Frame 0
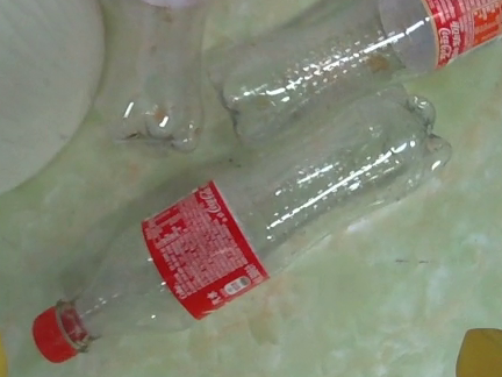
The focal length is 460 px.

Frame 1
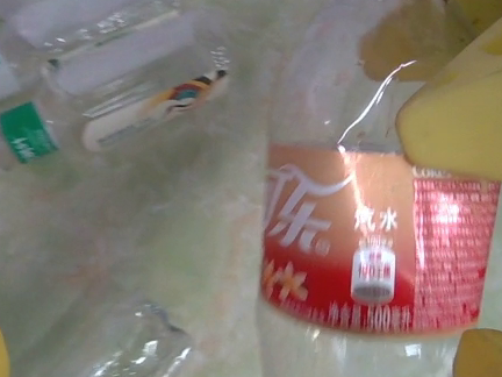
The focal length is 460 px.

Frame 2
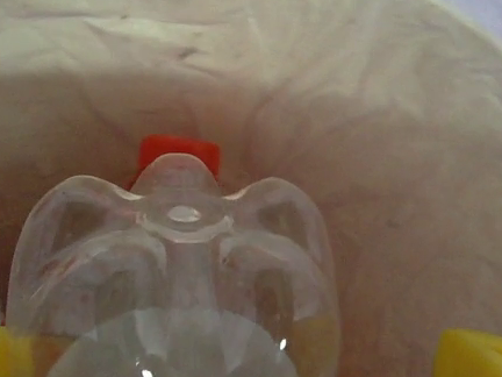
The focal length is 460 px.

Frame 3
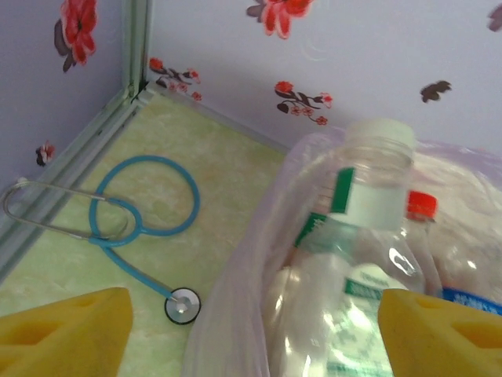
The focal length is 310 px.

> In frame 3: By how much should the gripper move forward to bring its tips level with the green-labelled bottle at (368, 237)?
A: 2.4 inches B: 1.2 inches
A
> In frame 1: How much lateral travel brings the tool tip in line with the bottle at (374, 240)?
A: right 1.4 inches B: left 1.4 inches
A
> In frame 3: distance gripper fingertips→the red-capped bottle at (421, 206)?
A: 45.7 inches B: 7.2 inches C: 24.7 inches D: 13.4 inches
B
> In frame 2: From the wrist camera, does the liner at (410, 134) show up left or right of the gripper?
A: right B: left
A
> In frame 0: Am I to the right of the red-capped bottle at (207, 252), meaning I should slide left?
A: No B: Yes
B
